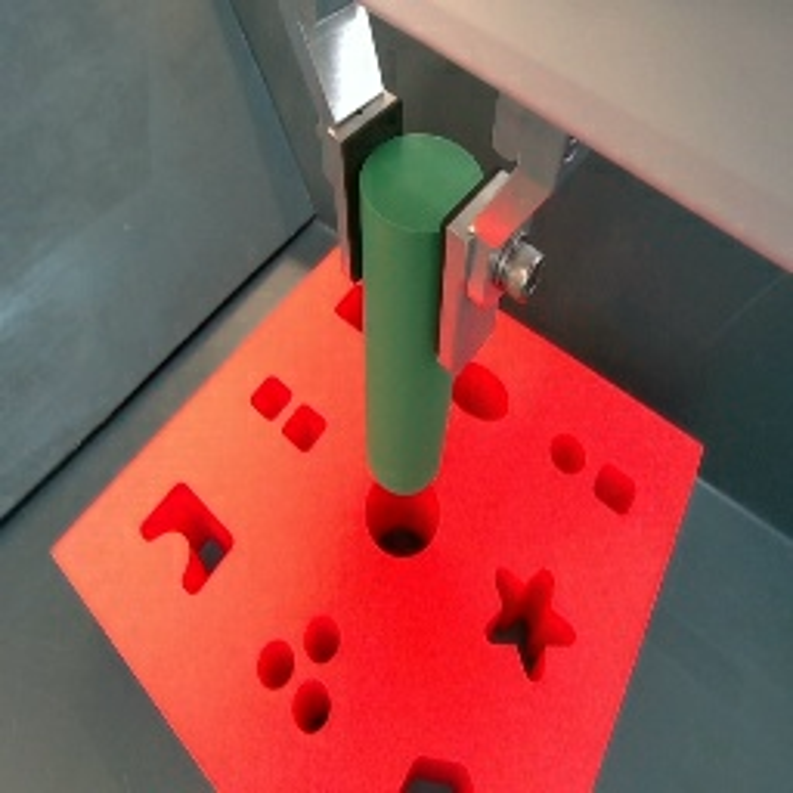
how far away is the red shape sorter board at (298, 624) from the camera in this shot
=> around 20.3 centimetres
